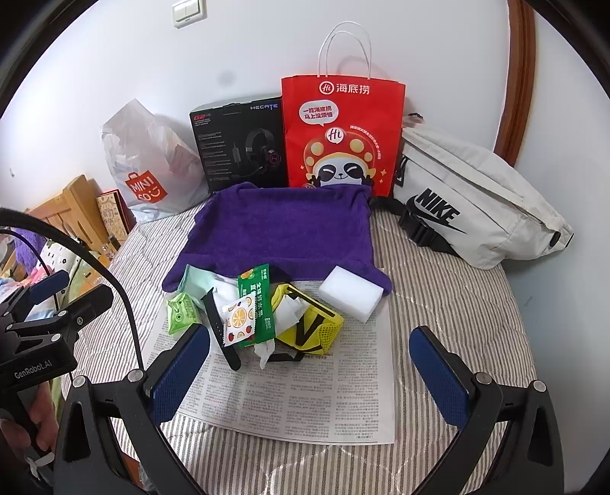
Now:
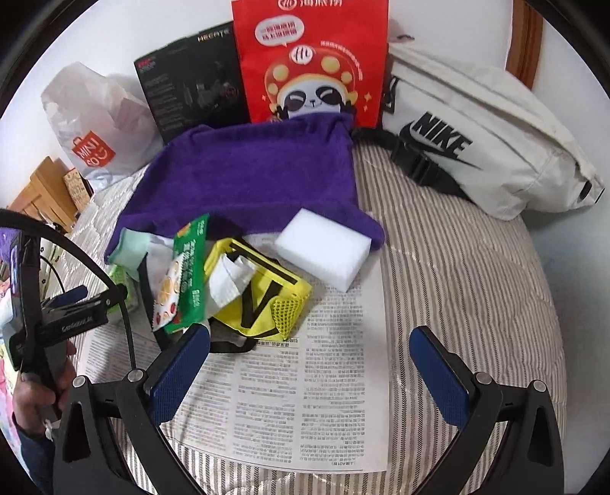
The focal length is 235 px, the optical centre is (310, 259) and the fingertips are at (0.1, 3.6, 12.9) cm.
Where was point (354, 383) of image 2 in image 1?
[371, 382]
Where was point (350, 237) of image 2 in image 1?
[369, 287]
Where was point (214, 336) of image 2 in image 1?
[277, 350]
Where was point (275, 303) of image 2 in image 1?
[321, 328]
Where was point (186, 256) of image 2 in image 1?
[254, 294]
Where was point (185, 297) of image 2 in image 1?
[258, 323]
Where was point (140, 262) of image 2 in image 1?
[205, 293]
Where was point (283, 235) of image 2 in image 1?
[324, 284]
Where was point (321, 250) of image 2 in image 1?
[350, 295]
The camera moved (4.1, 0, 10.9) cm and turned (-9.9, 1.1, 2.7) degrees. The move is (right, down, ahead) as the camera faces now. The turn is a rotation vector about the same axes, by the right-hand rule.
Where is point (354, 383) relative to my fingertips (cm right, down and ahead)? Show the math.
Same point in image 1: (371, 382)
Lens distortion: too large to triangulate
Depth ≈ 17.8 cm
Right of the camera ≈ 3.8 cm
Down from the camera ≈ 10.6 cm
Offset = (right, down, depth) − fingertips = (3.8, 10.6, 17.8) − (0.1, 3.6, 12.9) = (3.7, 7.0, 4.9) cm
Would closing now pinch that exact spot? no
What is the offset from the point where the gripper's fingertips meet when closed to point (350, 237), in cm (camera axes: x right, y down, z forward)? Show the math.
Same point in image 1: (369, 287)
Lens distortion: too large to triangulate
Depth ≈ 21.6 cm
Right of the camera = (x − centre x) × depth ÷ focal length = (350 − 310) × 21.6 ÷ 235 = 3.7 cm
Down from the camera = (y − centre y) × depth ÷ focal length = (237 − 259) × 21.6 ÷ 235 = -2.0 cm
Offset = (right, down, depth) − fingertips = (3.7, -2.0, 21.6) − (0.1, 3.6, 12.9) = (3.6, -5.6, 8.7) cm
Would closing now pinch that exact spot? no
